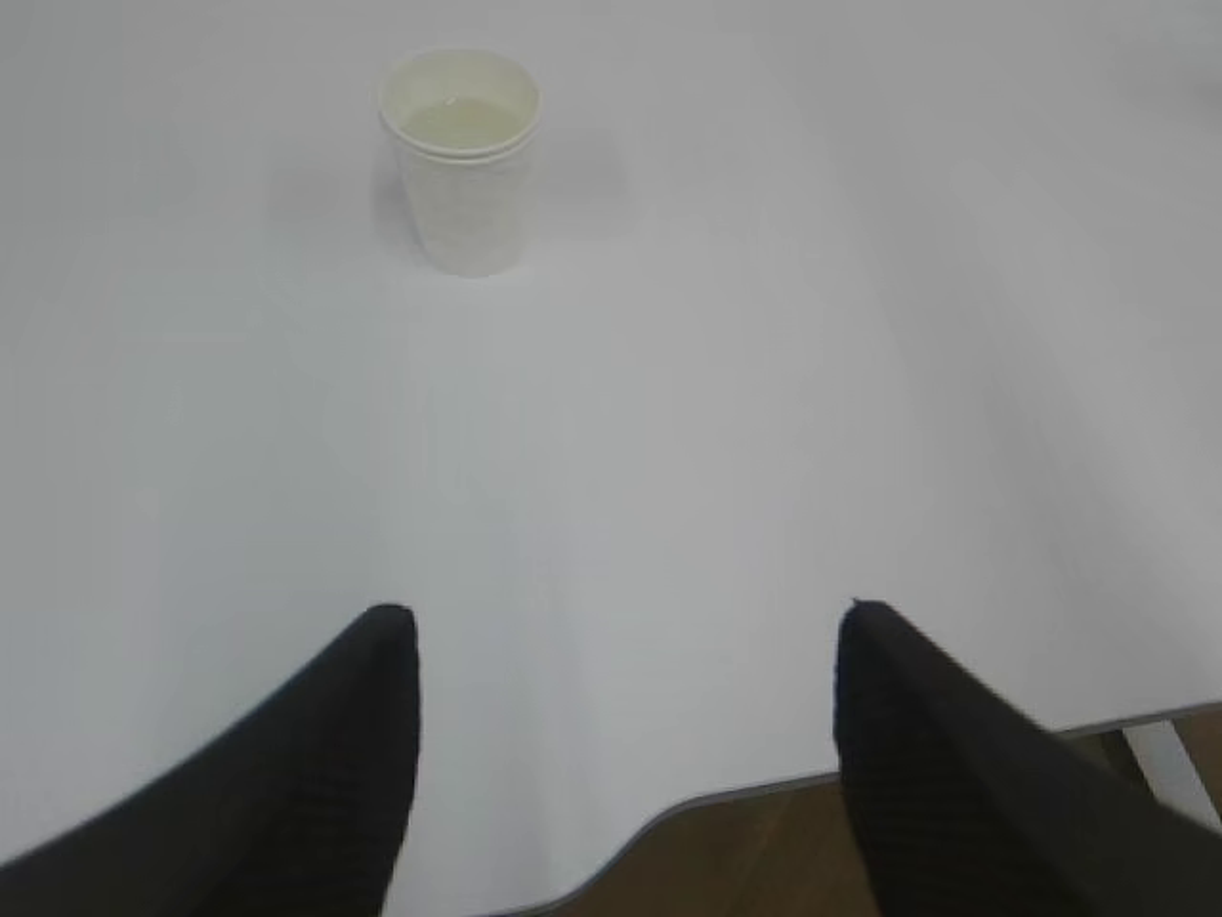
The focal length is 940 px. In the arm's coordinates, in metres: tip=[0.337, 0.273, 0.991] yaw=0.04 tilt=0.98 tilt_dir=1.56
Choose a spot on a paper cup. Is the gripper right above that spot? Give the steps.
Paper cup: at (461, 159)
Where the gripper would land: below the image
Gap right in the image ≈ -0.058 m
Gap up in the image ≈ 0.274 m
Image right, in the arm's axes = (cos(yaw), sin(yaw)) = (cos(0.04), sin(0.04)) = (0.999, 0.040)
Image up, in the arm's axes = (-sin(yaw), cos(yaw)) = (-0.040, 0.999)
Move = gap right × image right + gap up × image up = -0.058 × (0.999, 0.040) + 0.274 × (-0.040, 0.999) = (-0.069, 0.271) m
Goal = tip + move = (0.337, 0.273) + (-0.069, 0.271) = (0.268, 0.544) m
Distance to move = √((-0.069)² + 0.271²) = 0.280 m
Lined up (within 0.02 m)? 0.280 ≥ 0.02, so no
